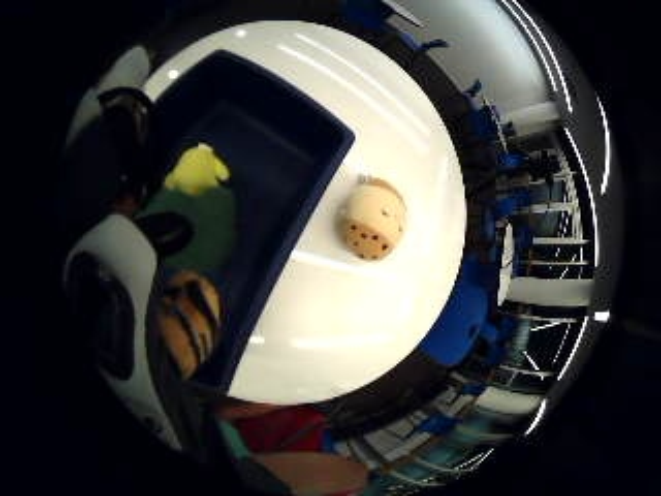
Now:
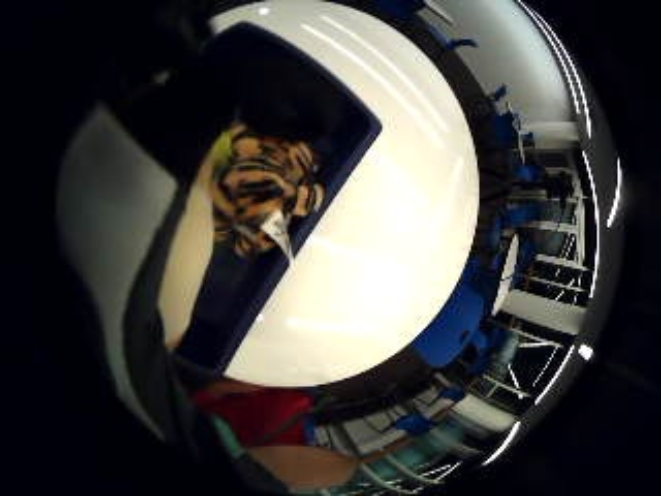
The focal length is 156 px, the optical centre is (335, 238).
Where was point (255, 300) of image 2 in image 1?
[246, 319]
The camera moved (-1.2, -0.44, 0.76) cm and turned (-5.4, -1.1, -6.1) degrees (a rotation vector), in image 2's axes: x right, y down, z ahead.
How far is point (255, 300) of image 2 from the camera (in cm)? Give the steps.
In image 1: (246, 319)
Lens distortion: too large to triangulate
Depth by eye ≈ 13.5 cm
